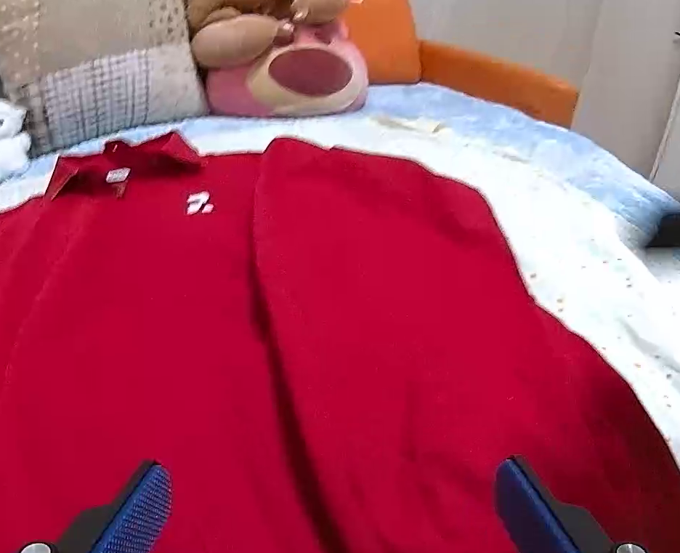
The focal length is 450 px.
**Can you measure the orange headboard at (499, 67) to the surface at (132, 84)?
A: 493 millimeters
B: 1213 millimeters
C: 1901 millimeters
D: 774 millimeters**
D: 774 millimeters

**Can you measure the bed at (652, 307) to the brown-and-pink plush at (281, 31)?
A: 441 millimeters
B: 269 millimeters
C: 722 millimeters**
C: 722 millimeters

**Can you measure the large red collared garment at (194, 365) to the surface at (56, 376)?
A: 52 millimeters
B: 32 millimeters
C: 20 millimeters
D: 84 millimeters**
D: 84 millimeters

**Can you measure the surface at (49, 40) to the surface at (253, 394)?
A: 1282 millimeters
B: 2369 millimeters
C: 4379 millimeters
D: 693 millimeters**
D: 693 millimeters

